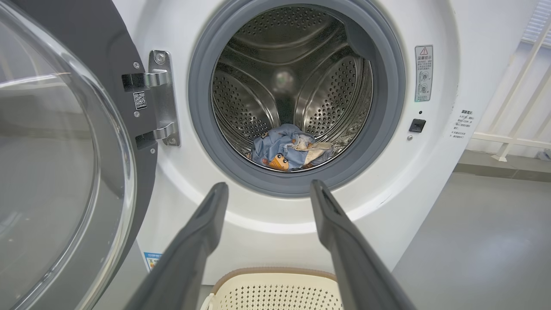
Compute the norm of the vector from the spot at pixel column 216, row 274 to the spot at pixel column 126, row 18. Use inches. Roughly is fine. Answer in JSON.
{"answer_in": 19}
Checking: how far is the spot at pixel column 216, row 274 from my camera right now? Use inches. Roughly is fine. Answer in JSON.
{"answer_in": 18}
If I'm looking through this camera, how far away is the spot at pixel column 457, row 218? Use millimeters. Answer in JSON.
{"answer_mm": 807}
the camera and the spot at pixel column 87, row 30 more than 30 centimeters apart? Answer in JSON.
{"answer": false}
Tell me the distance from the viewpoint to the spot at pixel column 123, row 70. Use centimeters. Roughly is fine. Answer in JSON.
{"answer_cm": 21}
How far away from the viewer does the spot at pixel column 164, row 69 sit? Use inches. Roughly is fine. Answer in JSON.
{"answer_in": 11}
